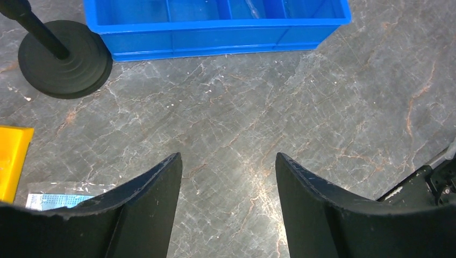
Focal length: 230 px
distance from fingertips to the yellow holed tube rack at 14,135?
29.4 centimetres.
